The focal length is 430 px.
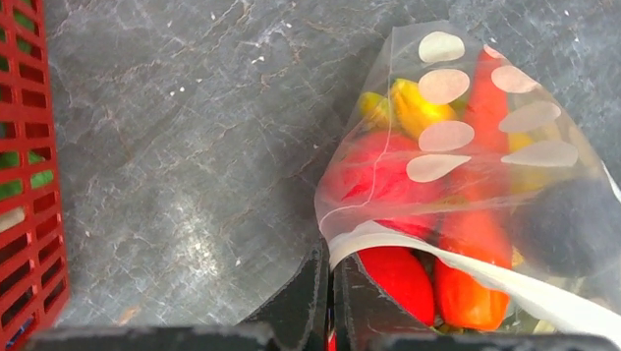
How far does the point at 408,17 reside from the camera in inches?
12.94

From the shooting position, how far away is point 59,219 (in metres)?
0.29

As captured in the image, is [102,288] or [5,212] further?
[102,288]

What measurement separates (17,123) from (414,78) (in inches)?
8.69

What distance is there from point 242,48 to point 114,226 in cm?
15.6

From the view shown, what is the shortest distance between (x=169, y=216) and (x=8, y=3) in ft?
0.51

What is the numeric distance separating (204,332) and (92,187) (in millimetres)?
306

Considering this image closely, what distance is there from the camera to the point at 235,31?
0.31 meters

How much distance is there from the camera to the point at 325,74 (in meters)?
0.32

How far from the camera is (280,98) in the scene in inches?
12.57

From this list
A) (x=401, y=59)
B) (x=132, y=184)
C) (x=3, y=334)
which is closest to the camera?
(x=3, y=334)

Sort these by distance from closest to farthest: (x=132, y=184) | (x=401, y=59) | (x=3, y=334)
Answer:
(x=3, y=334) → (x=401, y=59) → (x=132, y=184)

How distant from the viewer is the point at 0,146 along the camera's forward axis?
0.21 meters

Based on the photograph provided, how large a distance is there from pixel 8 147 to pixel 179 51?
128 millimetres

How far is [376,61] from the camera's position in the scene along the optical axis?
0.31 meters

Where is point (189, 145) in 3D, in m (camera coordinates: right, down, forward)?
(-0.087, -0.022, 0.313)

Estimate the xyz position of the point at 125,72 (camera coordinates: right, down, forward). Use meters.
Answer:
(-0.127, -0.071, 0.303)

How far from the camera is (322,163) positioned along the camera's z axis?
32.7 cm

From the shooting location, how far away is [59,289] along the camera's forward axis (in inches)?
11.08

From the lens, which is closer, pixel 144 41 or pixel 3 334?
pixel 3 334

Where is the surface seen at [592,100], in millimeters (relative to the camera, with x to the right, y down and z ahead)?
(246, -66, 357)

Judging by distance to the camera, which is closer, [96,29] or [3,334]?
[3,334]

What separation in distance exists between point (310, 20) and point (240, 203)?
0.14m
